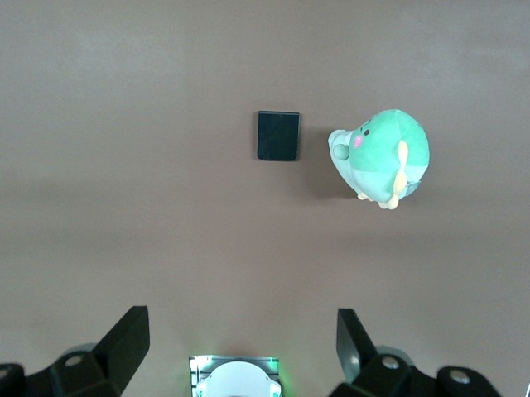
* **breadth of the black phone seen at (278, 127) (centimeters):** 7.2
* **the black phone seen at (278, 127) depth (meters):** 0.566
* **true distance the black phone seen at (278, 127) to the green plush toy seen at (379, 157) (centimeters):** 21.3
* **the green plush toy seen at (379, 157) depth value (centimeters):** 40.9
